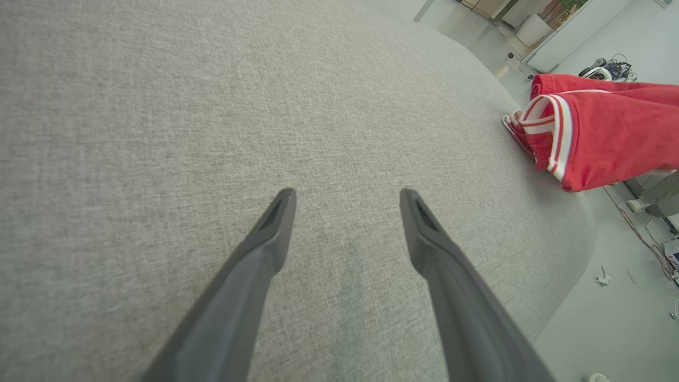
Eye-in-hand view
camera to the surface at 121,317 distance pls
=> About 7.8 centimetres
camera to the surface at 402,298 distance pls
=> About 13.6 centimetres
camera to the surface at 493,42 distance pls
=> About 279.4 centimetres
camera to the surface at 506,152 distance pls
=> About 29.0 centimetres
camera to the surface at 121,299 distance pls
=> About 7.9 centimetres
